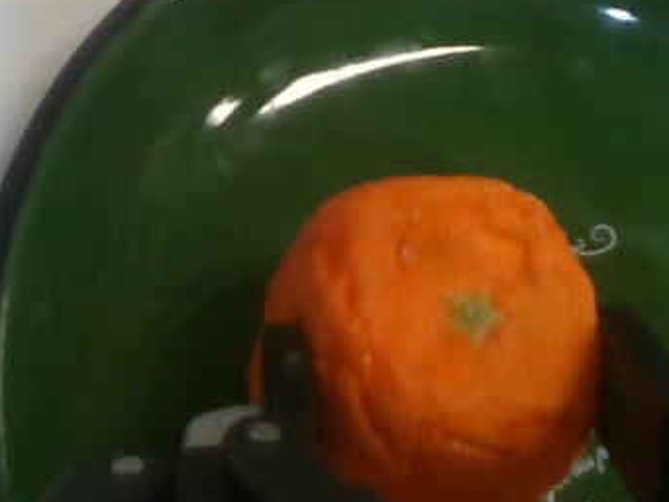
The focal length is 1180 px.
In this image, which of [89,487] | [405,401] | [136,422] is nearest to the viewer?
[89,487]

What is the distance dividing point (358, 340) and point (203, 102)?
0.093 metres

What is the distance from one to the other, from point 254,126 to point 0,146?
53 millimetres

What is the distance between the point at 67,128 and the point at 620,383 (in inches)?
4.38

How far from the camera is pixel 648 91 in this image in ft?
0.885

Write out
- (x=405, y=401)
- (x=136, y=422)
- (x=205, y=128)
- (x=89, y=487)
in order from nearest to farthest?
(x=89, y=487)
(x=405, y=401)
(x=136, y=422)
(x=205, y=128)

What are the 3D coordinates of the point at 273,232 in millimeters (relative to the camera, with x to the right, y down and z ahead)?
(-12, -4, 243)

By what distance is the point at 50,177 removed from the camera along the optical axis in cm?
21.6

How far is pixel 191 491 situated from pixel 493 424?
51mm

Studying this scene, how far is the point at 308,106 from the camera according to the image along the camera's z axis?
255 millimetres

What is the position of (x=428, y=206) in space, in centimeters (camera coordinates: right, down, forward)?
(1.5, -0.7, 18.7)

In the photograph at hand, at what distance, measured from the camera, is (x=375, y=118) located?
0.843ft

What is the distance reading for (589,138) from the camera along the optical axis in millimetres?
264

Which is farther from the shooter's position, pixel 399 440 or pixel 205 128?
pixel 205 128

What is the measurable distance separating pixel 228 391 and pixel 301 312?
0.052 m

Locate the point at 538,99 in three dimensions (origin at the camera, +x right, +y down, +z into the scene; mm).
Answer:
(45, -34, 265)

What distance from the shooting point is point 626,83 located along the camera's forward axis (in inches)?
10.62

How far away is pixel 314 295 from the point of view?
179 mm

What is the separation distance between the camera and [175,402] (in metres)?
0.226

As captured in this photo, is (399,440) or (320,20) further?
(320,20)

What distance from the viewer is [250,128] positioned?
25.0 cm

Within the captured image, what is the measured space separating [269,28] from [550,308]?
0.344ft

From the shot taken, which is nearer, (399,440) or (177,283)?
(399,440)
